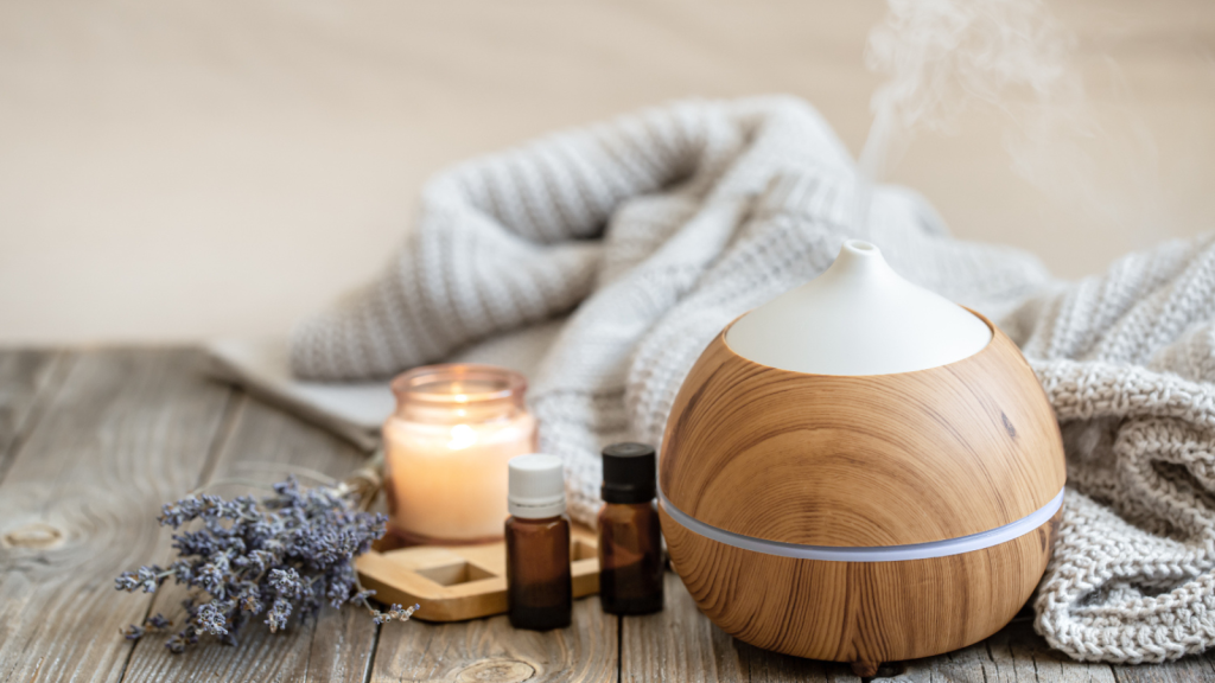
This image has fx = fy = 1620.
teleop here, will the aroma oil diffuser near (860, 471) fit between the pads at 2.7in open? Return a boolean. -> False
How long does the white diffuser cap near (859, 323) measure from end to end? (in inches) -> About 3.9in
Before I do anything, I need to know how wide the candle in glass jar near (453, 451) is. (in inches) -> About 2.8in
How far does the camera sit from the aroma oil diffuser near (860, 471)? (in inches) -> About 23.7in
